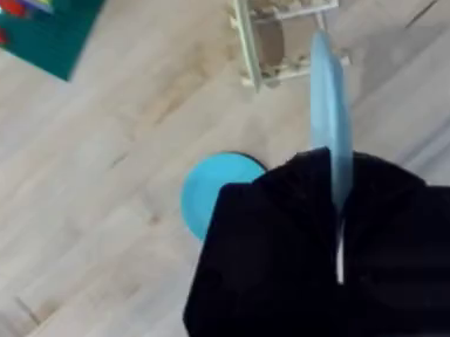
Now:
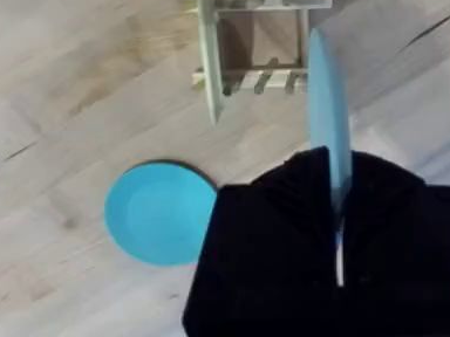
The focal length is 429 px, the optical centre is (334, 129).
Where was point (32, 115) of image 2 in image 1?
[128, 128]
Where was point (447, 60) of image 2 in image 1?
[442, 34]
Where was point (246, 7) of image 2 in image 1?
[275, 17]
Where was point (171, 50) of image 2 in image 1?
[225, 62]
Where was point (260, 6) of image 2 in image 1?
[285, 14]
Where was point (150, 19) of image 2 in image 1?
[209, 42]
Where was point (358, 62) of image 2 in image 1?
[368, 49]
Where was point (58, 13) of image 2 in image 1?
[147, 49]
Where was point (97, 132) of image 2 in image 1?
[174, 136]
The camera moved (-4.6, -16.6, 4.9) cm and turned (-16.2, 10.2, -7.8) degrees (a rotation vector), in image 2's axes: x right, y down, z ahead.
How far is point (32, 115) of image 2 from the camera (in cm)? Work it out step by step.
In image 1: (128, 128)
Lens distortion: small
Corrected for the turn = (128, 128) rotated by (16.2, -10.2, 7.8) degrees = (20, -44)
Parallax in y = -44 - 115 = -159 px
Pixels from centre = -44 - 129 = -173 px
Depth = (focal length * move down - pixels from centre * move ahead) / parallax = (429 * (-16.6) - (-173) * 4.9) / (-159) = (-7121.4 - (-847.7)) / (-159) = -6273.7 / (-159) = 39.5 cm
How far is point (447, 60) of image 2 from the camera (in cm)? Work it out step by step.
In image 1: (442, 34)
Lens distortion: small
Corrected for the turn = (442, 34) rotated by (16.2, -10.2, 7.8) degrees = (392, -88)
Parallax in y = -88 - 60 = -148 px
Pixels from centre = -88 - 129 = -217 px
Depth = (focal length * move down - pixels from centre * move ahead) / parallax = (429 * (-16.6) - (-217) * 4.9) / (-148) = (-7121.4 - (-1063.3)) / (-148) = -6058.1 / (-148) = 40.9 cm
